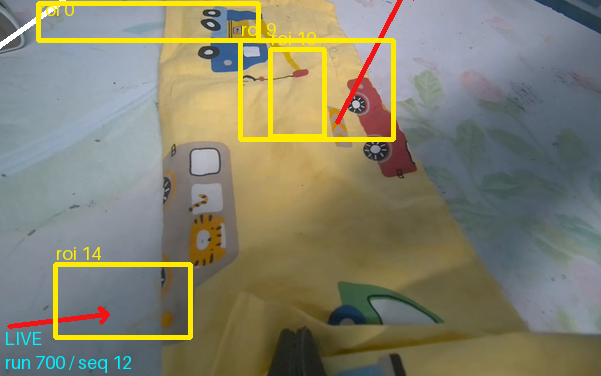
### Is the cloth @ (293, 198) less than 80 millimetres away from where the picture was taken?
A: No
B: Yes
A

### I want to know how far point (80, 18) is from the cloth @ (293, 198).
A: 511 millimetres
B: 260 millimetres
B

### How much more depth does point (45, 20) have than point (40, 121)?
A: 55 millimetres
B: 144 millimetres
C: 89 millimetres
A

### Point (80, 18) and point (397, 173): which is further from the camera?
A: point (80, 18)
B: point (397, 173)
A

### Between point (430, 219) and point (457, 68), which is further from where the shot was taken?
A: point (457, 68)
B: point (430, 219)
A

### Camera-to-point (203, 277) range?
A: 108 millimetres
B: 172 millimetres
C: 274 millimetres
A

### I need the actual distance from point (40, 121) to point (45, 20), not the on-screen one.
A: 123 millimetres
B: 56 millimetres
A

